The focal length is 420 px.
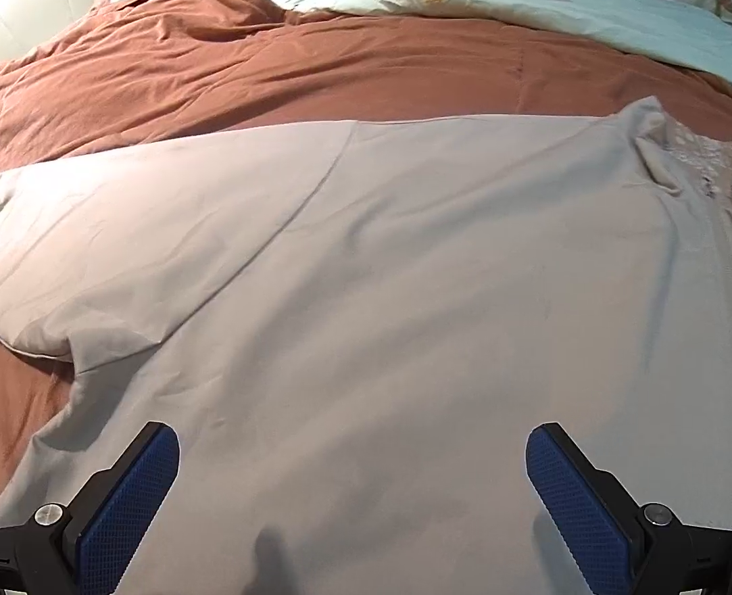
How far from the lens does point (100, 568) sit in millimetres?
57

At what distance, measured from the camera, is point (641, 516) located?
61 mm

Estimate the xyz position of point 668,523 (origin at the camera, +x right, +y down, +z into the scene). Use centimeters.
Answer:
(5.9, 4.3, 5.7)

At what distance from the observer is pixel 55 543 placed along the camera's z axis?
0.166 feet

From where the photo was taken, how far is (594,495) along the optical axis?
0.233ft

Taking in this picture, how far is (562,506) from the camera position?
0.085 m

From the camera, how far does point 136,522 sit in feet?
0.254

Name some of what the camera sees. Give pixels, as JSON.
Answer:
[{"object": "large beige garment", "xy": [424, 290]}, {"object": "pale green quilt", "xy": [559, 6]}, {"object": "padded cream headboard", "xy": [18, 6]}, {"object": "brown blanket", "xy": [221, 66]}]

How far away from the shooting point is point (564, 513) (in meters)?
0.083

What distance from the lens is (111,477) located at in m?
0.074

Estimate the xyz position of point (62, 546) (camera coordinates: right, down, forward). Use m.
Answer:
(-0.055, 0.045, 0.052)
